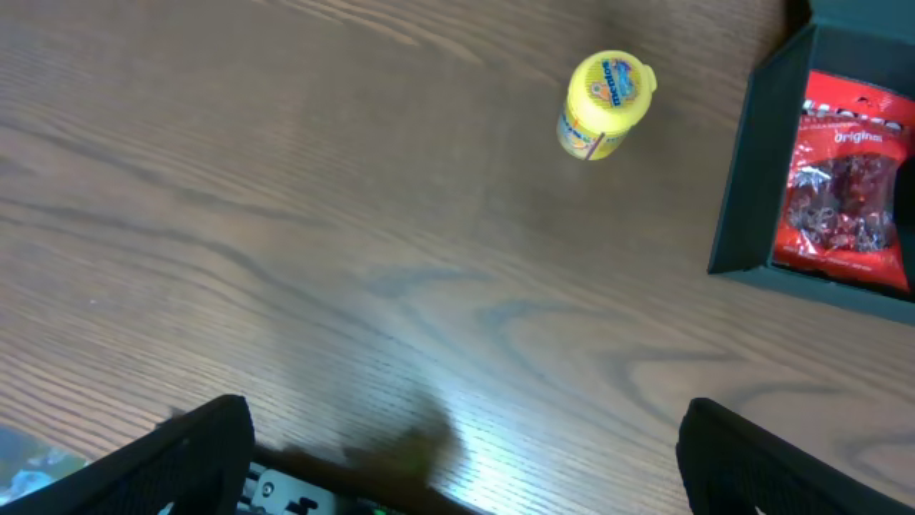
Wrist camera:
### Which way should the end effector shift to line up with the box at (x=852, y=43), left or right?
right

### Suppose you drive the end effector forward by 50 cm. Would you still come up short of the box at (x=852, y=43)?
no

